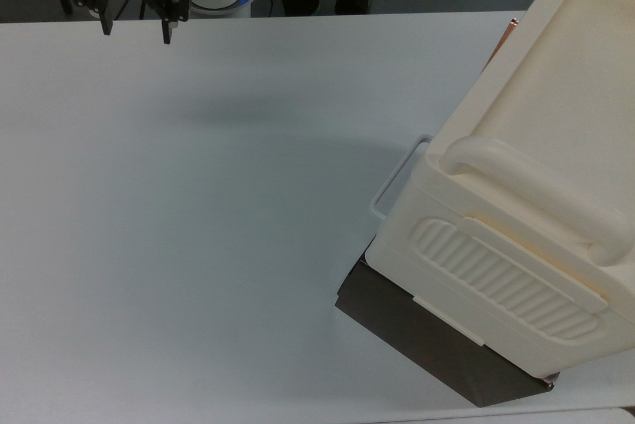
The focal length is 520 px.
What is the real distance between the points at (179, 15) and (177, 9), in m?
0.009
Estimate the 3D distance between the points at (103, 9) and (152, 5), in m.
0.073
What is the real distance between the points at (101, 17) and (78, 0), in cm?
3.3
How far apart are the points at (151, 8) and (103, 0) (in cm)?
5.6
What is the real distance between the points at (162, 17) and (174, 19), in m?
0.015
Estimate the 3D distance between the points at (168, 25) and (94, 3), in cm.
8.8
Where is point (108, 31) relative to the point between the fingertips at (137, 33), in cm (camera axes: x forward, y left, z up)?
-0.9, 3.5, -0.1
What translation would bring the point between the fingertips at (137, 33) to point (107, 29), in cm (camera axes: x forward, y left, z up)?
-1.0, 3.5, 0.1
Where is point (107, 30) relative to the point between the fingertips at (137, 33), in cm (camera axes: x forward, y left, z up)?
-1.3, 3.5, -0.1
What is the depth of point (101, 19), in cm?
63.9
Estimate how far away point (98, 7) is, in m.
0.621
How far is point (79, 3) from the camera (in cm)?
61.7
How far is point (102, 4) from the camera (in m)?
0.616
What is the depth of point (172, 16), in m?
0.628
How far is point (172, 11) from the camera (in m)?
0.622
